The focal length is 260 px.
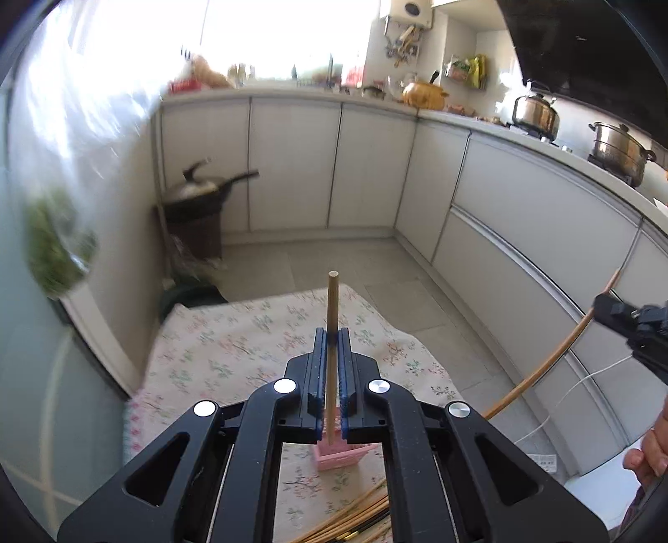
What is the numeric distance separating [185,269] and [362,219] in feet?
3.06

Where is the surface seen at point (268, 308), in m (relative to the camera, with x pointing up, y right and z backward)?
(-0.081, -0.148, -0.567)

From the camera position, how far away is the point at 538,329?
0.61 meters

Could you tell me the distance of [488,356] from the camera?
84.6 centimetres

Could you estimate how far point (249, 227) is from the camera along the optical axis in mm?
1219

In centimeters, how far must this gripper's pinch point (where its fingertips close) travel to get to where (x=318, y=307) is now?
46.7

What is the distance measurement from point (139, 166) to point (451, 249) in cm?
127.8

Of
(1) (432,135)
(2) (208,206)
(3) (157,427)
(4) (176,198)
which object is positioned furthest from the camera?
(1) (432,135)

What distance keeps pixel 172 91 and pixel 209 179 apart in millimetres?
535

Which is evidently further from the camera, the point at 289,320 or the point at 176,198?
the point at 176,198

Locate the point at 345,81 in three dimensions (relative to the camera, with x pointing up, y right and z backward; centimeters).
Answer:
(126.5, 7.7, -136.1)

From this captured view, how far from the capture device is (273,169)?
42.37 inches

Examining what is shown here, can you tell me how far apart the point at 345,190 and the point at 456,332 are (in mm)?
844

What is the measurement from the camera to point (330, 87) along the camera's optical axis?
1223mm

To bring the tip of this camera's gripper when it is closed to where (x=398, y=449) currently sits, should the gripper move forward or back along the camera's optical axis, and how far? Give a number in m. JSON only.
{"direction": "back", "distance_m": 0.081}

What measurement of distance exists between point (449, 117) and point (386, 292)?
820 millimetres

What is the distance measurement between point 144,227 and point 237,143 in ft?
1.72

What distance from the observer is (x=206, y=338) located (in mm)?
475

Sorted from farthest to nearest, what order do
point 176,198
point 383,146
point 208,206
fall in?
point 383,146, point 208,206, point 176,198

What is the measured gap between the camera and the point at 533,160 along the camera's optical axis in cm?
56.3

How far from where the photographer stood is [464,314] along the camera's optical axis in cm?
101.5

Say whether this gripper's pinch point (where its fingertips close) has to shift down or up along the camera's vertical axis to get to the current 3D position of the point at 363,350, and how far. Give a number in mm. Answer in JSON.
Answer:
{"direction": "down", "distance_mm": 122}

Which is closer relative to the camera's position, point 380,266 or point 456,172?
point 456,172

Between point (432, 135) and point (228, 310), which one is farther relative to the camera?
point (432, 135)

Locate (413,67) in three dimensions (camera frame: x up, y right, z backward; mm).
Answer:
(1455, 561, -1322)

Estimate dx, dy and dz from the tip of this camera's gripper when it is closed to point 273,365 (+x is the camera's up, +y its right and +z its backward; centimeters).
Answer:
(-13.9, -11.4, -32.4)

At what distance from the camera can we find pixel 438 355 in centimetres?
84.7
